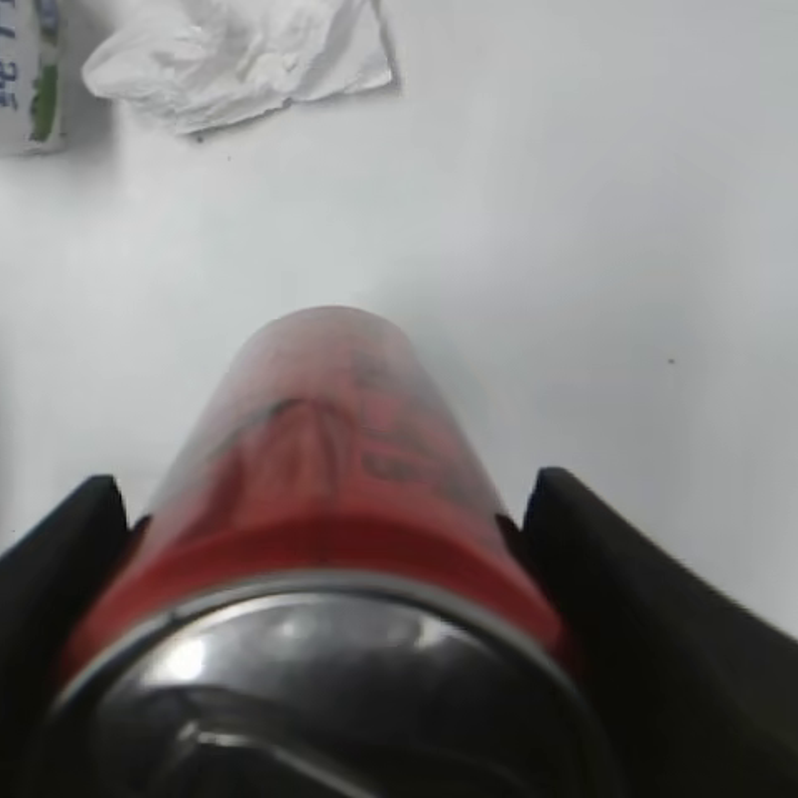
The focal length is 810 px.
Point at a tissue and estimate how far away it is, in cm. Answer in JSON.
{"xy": [198, 65], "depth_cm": 27.3}
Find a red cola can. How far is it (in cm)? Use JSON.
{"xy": [321, 624], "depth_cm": 6.9}
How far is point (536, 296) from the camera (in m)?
0.320
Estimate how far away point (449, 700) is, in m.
0.070
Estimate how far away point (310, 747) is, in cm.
7.1
